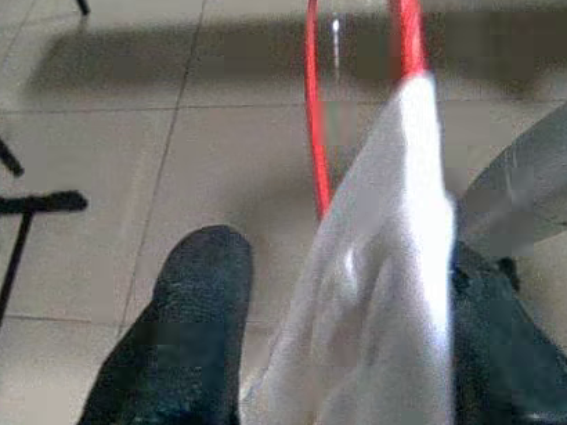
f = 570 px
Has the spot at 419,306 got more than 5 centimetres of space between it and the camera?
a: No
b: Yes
b: Yes
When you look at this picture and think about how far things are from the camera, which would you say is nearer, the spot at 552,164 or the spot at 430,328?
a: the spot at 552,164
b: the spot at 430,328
b: the spot at 430,328
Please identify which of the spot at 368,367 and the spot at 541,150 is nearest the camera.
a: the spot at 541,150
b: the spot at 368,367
b: the spot at 368,367
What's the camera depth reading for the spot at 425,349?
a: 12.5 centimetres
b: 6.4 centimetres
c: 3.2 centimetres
b: 6.4 centimetres
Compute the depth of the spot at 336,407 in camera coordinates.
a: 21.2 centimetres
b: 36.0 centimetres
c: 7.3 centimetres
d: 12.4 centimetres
c: 7.3 centimetres
